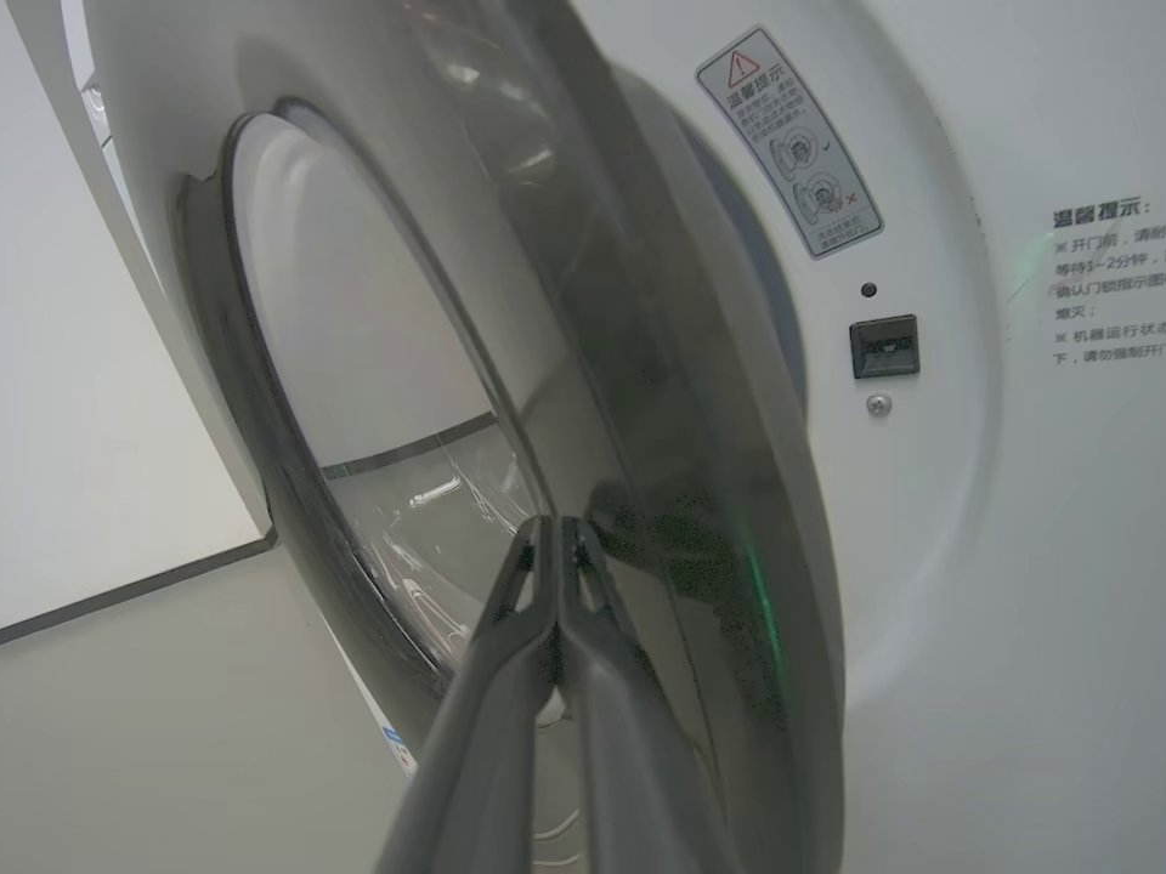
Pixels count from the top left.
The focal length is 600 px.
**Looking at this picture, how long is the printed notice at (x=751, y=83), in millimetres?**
73

